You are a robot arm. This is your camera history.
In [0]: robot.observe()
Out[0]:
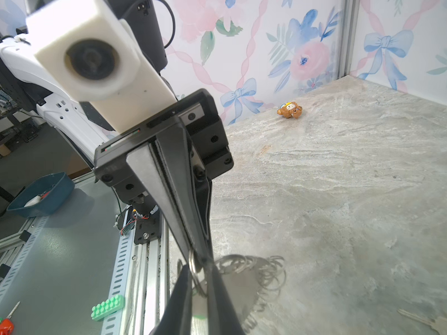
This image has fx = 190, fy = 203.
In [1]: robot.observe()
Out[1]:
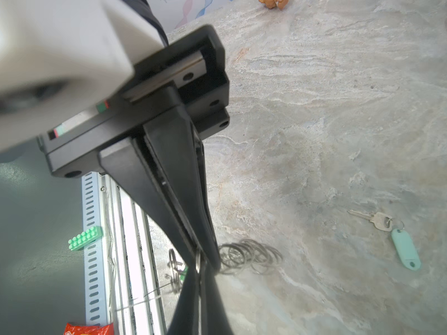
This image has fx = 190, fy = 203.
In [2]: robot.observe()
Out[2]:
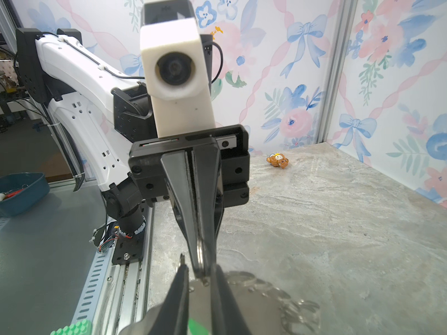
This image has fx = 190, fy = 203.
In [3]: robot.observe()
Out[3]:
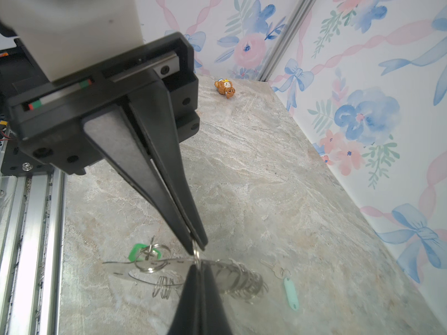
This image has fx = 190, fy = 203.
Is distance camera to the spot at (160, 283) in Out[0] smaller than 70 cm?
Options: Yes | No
Yes
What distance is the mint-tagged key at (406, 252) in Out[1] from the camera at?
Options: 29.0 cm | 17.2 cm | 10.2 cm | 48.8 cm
29.0 cm
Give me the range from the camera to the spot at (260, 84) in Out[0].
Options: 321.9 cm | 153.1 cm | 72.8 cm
72.8 cm
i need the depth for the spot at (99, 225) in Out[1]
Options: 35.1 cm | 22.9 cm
35.1 cm
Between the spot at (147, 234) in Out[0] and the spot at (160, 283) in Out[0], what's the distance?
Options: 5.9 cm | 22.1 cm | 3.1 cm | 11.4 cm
11.4 cm
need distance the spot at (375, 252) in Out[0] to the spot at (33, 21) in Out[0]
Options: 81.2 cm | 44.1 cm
44.1 cm
